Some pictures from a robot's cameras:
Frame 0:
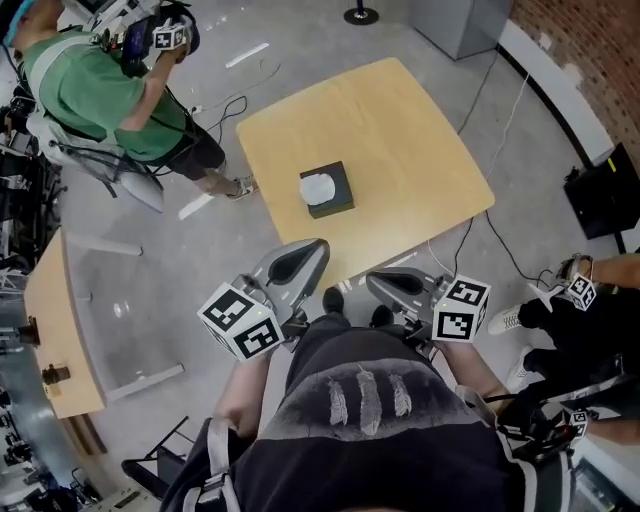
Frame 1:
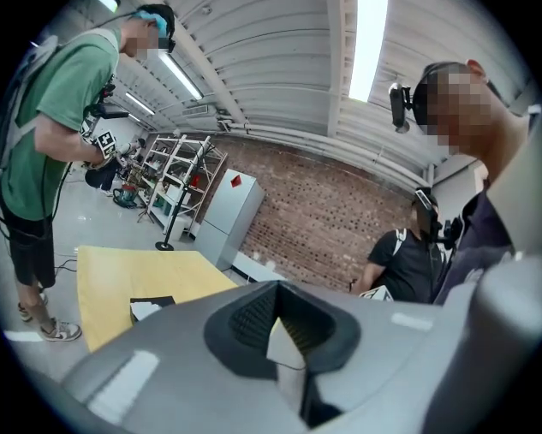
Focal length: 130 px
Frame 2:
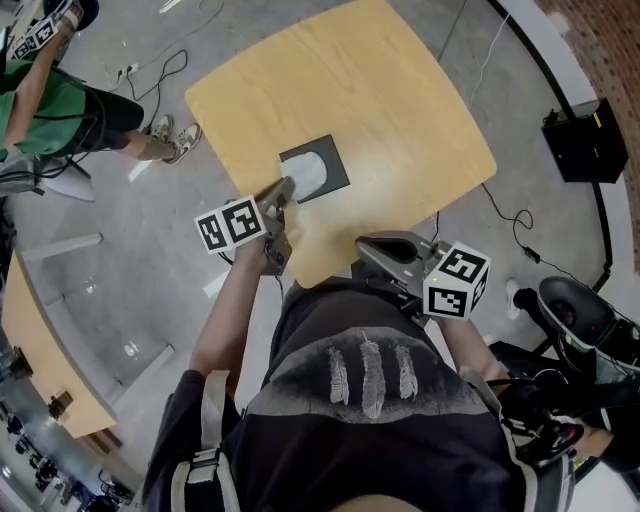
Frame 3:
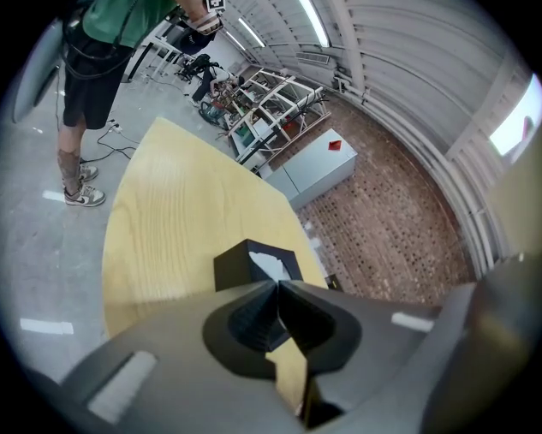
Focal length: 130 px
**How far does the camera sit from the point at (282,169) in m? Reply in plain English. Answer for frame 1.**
From the lens, the point at (282,169) is about 2.25 meters away.

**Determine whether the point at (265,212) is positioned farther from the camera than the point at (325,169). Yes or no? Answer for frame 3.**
No.

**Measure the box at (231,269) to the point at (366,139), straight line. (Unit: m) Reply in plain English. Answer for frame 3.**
The direct distance between the box at (231,269) and the point at (366,139) works out to 2.61 meters.

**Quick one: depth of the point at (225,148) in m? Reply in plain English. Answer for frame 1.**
The distance from the camera to the point at (225,148) is 2.74 meters.

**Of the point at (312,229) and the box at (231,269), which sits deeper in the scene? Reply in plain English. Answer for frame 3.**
Comparing the box at (231,269) and the point at (312,229), the more distant object is the point at (312,229).

